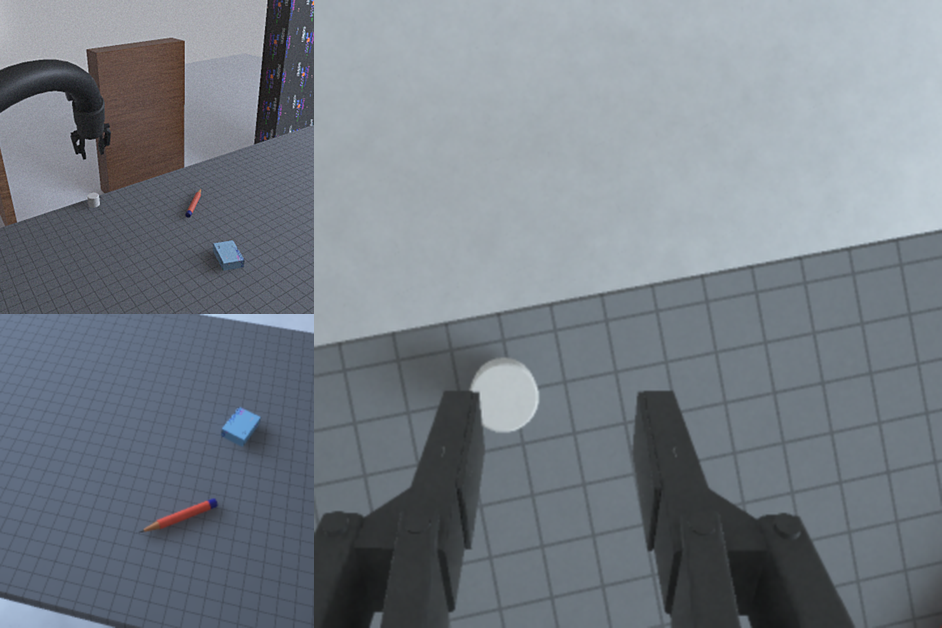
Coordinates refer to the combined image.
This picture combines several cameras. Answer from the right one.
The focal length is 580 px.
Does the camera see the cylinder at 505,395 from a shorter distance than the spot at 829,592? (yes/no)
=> No.
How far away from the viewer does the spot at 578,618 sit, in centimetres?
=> 29.4 centimetres.
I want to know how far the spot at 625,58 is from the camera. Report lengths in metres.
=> 1.224 metres.
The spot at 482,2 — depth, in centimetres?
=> 115.8 centimetres.
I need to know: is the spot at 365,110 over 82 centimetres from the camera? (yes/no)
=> Yes.
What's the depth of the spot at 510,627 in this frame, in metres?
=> 0.286 metres.
